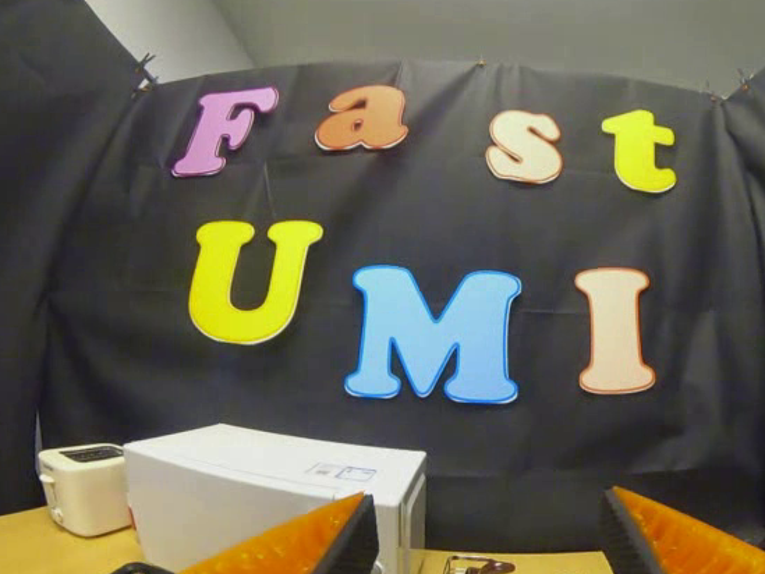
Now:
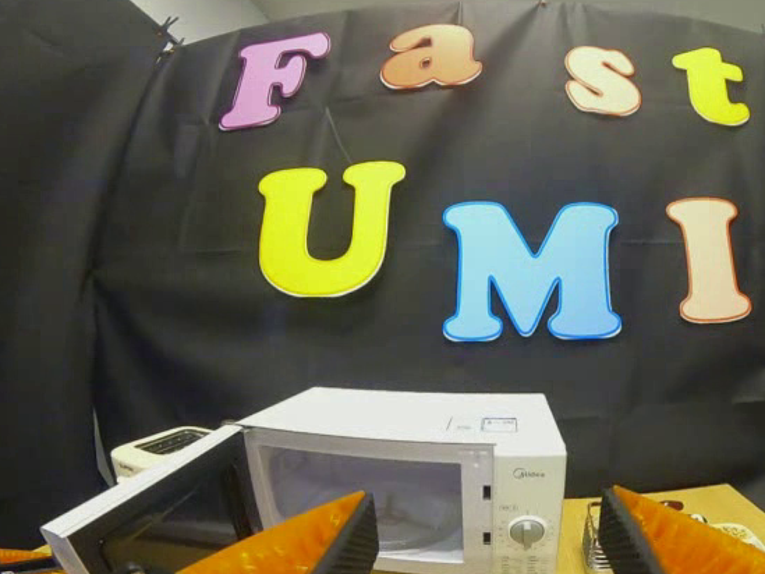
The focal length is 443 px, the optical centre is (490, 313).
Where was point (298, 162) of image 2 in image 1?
[233, 214]
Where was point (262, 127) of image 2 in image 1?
[207, 177]
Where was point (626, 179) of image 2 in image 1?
[536, 247]
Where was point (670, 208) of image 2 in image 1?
[579, 277]
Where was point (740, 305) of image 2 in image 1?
[644, 377]
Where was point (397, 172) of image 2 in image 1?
[316, 232]
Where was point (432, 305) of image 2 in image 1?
[338, 361]
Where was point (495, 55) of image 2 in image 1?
[423, 119]
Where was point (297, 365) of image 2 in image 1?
[213, 402]
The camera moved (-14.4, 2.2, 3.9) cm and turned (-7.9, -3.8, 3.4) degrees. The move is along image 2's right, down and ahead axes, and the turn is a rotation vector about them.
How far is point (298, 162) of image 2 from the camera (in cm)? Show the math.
Match in image 1: (233, 214)
Lens distortion: too large to triangulate
Depth ≈ 84.7 cm
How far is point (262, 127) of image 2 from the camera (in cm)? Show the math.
Match in image 1: (207, 177)
Lens distortion: too large to triangulate
Depth ≈ 84.7 cm
